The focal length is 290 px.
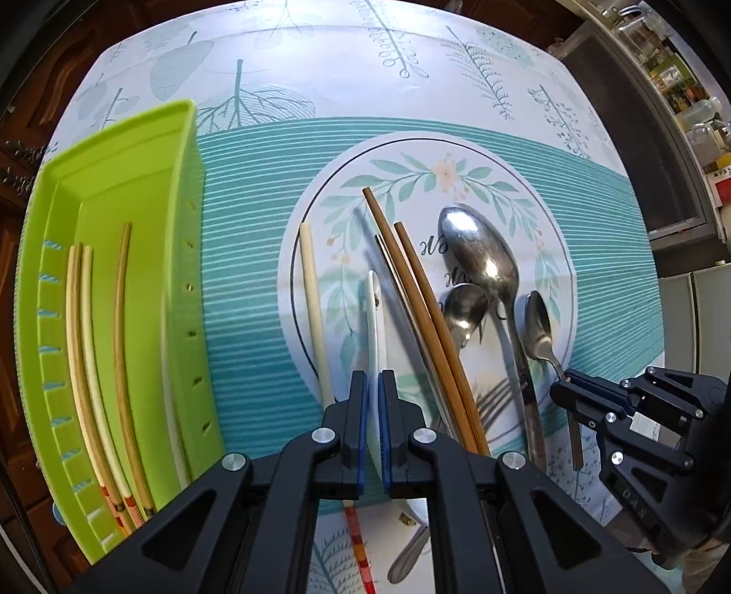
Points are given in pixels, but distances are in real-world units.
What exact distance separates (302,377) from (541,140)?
267mm

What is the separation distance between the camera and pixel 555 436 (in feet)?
0.512

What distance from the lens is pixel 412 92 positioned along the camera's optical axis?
171 millimetres

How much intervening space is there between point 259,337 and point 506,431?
154 millimetres

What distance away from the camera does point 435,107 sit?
0.566ft

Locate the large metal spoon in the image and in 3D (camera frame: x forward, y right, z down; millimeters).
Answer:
[476,253], at (149, 61, -24)

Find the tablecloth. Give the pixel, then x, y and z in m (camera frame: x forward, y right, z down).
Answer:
(322, 76), at (0.159, -0.031, -0.158)

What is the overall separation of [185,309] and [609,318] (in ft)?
0.972

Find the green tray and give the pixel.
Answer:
(107,188)

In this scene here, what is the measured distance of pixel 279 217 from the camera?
0.140 m

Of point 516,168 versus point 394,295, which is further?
point 516,168

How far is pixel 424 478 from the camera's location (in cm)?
6.3

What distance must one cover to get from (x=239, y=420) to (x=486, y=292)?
14.5 cm

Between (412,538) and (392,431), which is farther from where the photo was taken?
(412,538)

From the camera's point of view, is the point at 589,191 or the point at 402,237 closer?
the point at 402,237

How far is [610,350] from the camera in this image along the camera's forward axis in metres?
0.179

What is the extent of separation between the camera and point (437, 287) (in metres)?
0.151

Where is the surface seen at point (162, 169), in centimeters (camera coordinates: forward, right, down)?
(12.5, -11.9, -7.6)

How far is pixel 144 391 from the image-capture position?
11.1 centimetres

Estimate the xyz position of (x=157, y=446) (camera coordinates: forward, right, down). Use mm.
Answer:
(107, -111, 78)
